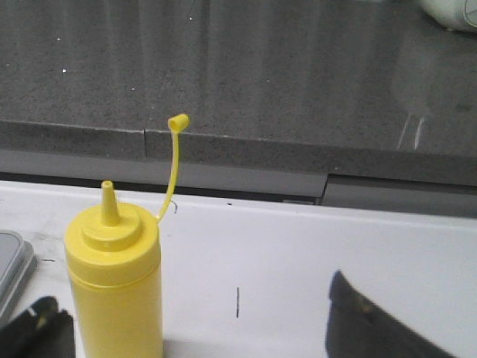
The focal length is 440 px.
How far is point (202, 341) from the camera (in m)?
0.41
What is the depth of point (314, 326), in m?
0.42
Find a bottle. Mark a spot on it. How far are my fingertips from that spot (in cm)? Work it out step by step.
Where the fingertips would meet: at (199, 325), depth ≈ 11.7 cm
Bottle: at (112, 240), depth ≈ 26.5 cm
Forward = object depth - fingertip depth = 26.5 - 11.7 = 14.8 cm
Right of the fingertips ≈ -4.8 cm
Down from the fingertips ≈ -1.0 cm
Total distance = sqrt(forward^2 + right^2 + down^2) = sqrt(14.8^2 + (-4.8)^2 + (-1.0)^2) = 15.6 cm
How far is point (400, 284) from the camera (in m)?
0.47
